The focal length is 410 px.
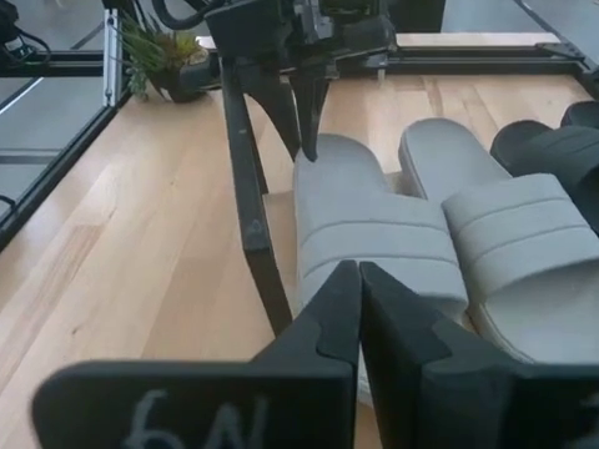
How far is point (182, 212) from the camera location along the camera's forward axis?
44.0 cm

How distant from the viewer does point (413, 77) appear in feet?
2.11

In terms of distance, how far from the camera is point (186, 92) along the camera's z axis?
592 millimetres

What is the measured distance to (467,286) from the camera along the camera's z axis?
10.43 inches

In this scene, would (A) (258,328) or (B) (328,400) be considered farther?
(A) (258,328)

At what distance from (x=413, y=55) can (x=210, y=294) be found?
0.54 metres

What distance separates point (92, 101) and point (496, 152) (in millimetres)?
593

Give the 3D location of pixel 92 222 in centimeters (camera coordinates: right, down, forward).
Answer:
(-21.7, -0.2, 43.8)

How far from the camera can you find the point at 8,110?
2.49 m

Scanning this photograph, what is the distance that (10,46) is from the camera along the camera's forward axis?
70.6 centimetres

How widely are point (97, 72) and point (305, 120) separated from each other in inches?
21.04

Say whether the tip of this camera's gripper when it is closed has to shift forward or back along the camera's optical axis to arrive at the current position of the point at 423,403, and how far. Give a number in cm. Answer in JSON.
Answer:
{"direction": "back", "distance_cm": 4.9}

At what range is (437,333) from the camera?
0.228ft

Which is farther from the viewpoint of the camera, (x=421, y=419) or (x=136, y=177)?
(x=136, y=177)

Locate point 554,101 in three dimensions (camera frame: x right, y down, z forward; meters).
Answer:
(0.366, -0.176, 0.564)

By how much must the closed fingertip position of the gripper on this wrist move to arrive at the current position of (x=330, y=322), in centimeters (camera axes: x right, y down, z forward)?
(-1.0, -0.1, -3.5)

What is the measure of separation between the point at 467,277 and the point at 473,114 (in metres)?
0.37

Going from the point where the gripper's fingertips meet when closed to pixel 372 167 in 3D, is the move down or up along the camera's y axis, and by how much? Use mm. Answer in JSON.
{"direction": "up", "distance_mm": 67}

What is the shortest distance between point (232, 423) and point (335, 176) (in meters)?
0.30

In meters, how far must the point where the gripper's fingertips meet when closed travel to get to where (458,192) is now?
0.21

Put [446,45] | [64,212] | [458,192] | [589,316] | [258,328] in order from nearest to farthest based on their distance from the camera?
[589,316], [458,192], [258,328], [64,212], [446,45]

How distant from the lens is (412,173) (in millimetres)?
346

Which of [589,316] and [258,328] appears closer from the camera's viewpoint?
[589,316]

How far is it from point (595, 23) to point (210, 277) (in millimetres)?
3900

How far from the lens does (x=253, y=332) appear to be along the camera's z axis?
32.8cm

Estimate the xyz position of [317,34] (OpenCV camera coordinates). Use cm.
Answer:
(1.4, -14.9, 31.8)

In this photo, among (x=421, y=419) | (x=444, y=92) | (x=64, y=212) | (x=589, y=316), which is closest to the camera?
(x=421, y=419)
